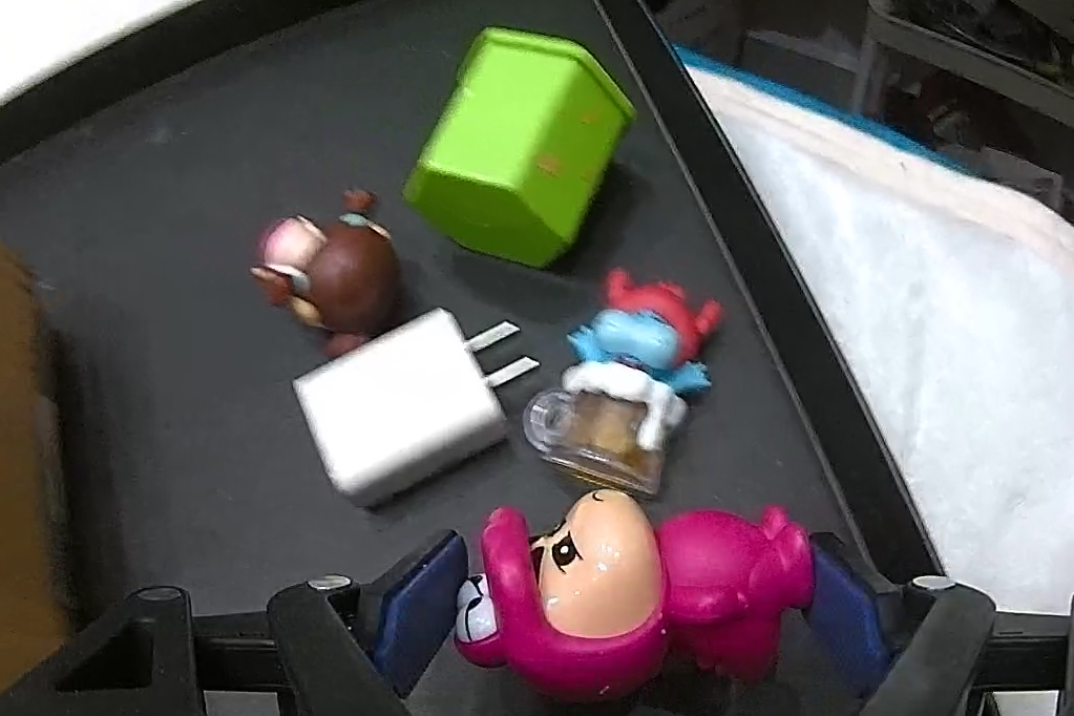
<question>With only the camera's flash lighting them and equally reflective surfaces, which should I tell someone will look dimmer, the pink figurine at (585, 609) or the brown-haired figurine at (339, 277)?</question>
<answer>the brown-haired figurine</answer>
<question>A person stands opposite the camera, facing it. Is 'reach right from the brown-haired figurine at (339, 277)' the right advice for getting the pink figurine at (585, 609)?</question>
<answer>no</answer>
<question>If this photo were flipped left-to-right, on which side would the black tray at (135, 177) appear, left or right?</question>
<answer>right</answer>
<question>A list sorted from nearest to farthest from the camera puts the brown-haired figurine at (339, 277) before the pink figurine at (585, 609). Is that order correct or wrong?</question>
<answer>wrong</answer>
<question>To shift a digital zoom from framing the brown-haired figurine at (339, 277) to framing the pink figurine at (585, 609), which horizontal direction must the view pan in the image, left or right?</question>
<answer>right</answer>
